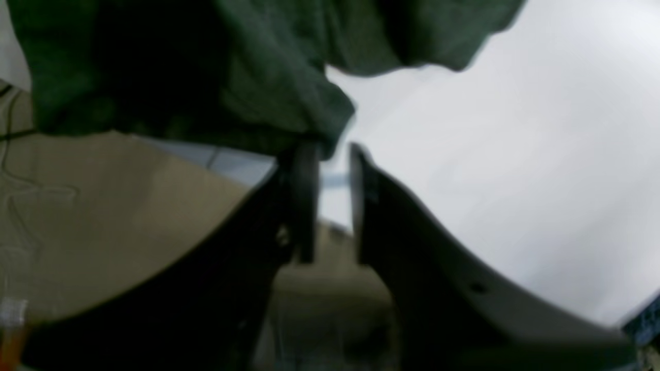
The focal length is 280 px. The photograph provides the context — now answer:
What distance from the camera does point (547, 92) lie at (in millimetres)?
205

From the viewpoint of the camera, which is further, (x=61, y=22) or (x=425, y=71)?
(x=425, y=71)

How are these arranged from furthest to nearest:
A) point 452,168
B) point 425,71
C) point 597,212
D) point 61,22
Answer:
point 597,212
point 452,168
point 425,71
point 61,22

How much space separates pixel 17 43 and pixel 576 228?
1.676 feet

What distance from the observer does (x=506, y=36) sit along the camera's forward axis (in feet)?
0.554

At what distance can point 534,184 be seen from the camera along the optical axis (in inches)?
10.79

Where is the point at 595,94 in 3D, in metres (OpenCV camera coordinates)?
(0.208, -0.072, 0.219)

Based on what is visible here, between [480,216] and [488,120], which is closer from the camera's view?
[488,120]

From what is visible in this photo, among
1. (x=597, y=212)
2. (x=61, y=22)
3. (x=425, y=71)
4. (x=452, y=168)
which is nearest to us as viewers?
(x=61, y=22)

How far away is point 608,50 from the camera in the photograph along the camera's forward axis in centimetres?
19.4

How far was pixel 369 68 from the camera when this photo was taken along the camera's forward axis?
142 millimetres

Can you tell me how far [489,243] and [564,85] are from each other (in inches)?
7.29

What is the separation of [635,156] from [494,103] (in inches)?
8.82

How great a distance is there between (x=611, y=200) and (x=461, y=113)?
295mm

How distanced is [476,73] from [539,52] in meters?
0.045

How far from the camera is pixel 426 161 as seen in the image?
8.50 inches

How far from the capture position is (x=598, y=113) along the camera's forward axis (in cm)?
23.3

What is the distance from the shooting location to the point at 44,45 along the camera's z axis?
0.104 m

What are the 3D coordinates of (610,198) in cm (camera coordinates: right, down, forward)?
(33.4, 1.5, 33.3)

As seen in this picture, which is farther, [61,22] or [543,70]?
[543,70]

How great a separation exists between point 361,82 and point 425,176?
109 millimetres

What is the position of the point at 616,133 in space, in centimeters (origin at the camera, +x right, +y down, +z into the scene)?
(26.5, -4.9, 25.7)

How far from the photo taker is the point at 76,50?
0.107 meters
